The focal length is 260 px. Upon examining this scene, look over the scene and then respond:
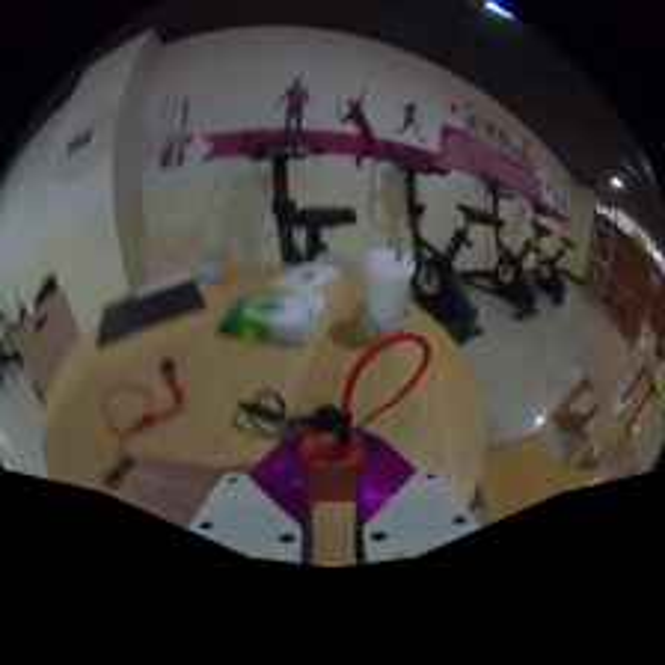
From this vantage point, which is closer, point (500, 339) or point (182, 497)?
point (182, 497)

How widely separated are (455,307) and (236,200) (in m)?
1.859

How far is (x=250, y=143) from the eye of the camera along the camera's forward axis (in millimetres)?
1427

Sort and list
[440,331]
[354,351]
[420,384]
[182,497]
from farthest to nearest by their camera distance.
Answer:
[440,331] > [354,351] > [420,384] > [182,497]

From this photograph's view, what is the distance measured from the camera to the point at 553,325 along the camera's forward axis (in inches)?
87.72

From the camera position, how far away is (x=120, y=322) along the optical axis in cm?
48.4

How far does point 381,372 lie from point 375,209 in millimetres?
2098

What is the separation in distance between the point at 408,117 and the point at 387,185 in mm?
784

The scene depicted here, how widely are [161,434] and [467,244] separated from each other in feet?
6.314

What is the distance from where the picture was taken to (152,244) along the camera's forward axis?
110.9 cm

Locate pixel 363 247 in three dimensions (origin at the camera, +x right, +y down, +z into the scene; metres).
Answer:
(0.286, -0.773, 2.307)

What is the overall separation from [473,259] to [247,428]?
338.5cm

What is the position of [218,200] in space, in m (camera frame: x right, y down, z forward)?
(-0.867, -0.993, 1.647)

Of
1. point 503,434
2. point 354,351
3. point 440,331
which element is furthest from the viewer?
point 503,434

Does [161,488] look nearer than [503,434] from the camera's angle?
Yes

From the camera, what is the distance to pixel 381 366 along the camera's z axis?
1.400 feet

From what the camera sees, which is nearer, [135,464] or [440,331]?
[135,464]

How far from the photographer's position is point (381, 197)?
82.11 inches

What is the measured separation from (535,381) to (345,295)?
5.881 feet

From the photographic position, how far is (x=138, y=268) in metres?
1.410

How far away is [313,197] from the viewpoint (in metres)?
1.904

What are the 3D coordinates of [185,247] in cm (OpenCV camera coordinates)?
(-82.8, -47.1, 123.8)

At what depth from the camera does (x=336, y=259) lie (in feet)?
7.493
